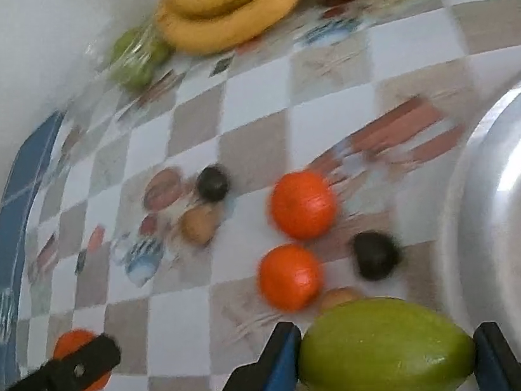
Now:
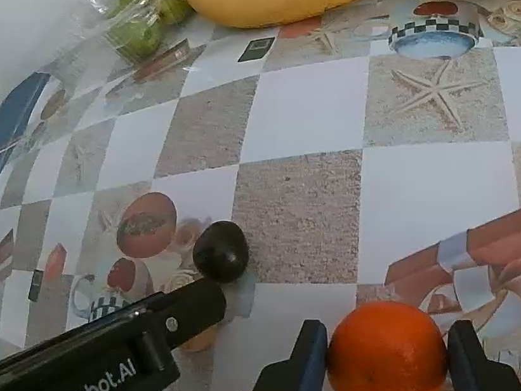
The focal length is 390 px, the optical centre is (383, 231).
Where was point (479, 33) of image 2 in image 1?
[360, 21]
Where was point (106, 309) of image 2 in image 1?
[139, 250]
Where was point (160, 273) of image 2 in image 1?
[174, 214]
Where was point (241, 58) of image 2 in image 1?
[212, 74]
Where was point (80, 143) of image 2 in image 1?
[104, 155]
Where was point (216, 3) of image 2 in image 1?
[189, 40]
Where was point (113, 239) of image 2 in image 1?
[141, 205]
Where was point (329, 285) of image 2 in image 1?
hidden
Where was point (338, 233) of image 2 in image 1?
[278, 156]
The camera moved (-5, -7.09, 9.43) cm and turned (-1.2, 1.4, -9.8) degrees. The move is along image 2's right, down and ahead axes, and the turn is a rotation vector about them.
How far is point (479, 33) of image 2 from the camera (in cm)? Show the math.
In image 1: (360, 21)
Lens distortion: too large to triangulate
Estimated depth ≈ 19.2 cm
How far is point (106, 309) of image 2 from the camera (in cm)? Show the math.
In image 1: (139, 250)
Lens distortion: too large to triangulate
Estimated depth ≈ 18.3 cm
